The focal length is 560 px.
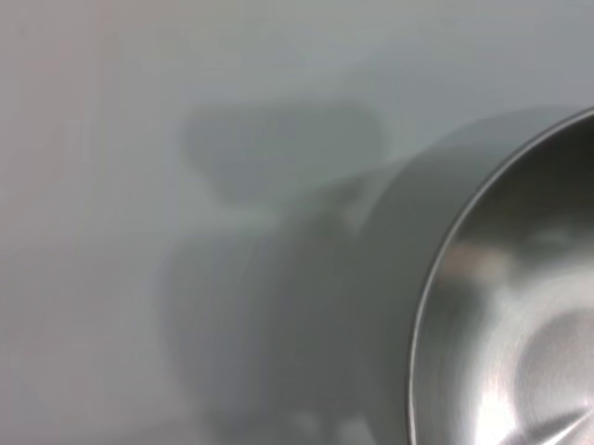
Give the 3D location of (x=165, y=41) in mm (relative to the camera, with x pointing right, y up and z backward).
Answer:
(-62, 91, -281)

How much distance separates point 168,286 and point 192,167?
5.8cm

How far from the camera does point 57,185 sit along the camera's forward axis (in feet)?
0.876

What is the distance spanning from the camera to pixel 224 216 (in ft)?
0.869

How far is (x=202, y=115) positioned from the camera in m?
0.273

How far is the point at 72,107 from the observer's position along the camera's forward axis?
275 millimetres

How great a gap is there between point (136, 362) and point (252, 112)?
128 millimetres

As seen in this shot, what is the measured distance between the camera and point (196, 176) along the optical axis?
0.268m

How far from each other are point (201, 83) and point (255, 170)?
5.1 centimetres

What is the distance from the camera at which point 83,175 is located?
0.879 feet

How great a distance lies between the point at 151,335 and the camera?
25.5 cm

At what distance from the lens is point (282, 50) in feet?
0.917

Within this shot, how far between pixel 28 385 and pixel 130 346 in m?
0.046

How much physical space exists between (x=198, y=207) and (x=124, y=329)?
0.064 metres

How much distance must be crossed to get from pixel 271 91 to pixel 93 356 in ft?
0.486

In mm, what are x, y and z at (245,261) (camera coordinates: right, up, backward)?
(-21, -17, -262)

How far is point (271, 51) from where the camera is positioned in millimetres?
280

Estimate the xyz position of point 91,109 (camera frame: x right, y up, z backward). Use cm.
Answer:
(-9.6, 5.6, -27.5)
